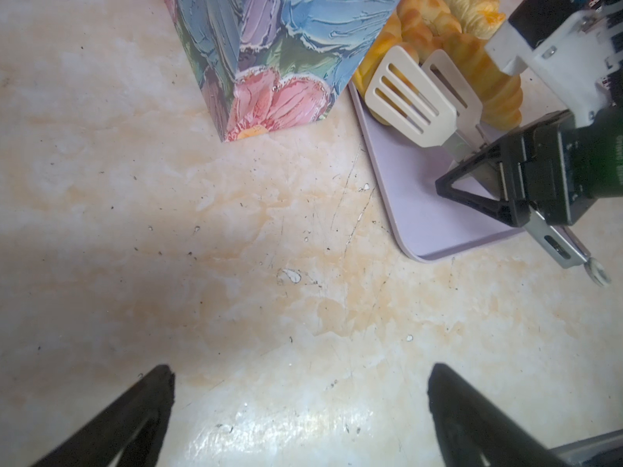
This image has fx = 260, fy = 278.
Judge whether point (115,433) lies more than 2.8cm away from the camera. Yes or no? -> yes
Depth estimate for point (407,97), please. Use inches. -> 9.6in
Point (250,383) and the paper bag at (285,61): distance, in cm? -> 20.7cm
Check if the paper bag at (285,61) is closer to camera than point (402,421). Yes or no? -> yes
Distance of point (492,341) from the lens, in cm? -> 28.9cm
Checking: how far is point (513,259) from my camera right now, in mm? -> 333mm
